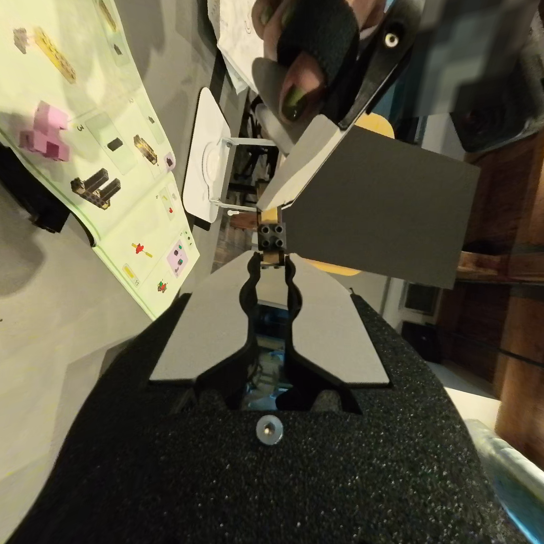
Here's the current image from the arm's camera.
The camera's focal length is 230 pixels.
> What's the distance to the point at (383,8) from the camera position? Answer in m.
0.111
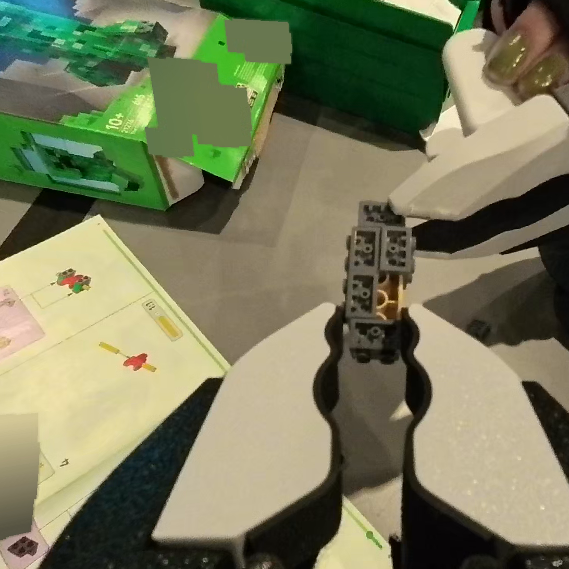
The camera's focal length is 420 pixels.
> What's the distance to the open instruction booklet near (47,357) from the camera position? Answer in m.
0.354
